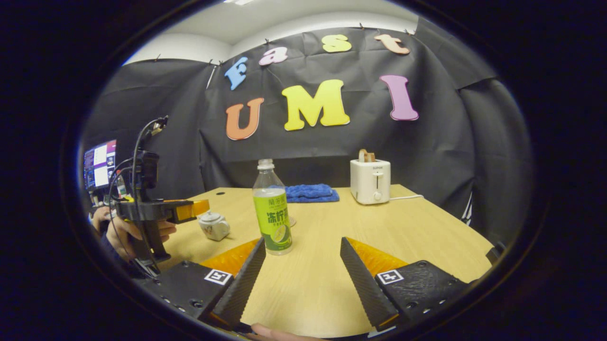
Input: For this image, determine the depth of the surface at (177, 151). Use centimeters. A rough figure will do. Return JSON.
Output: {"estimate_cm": 85}
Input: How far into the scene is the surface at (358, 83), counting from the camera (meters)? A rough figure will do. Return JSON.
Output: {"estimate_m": 0.66}
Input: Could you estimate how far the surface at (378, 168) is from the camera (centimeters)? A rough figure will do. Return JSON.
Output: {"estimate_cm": 47}
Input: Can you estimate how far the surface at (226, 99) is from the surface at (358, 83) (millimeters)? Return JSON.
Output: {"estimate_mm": 977}
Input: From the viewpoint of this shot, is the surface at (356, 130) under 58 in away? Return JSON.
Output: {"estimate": true}
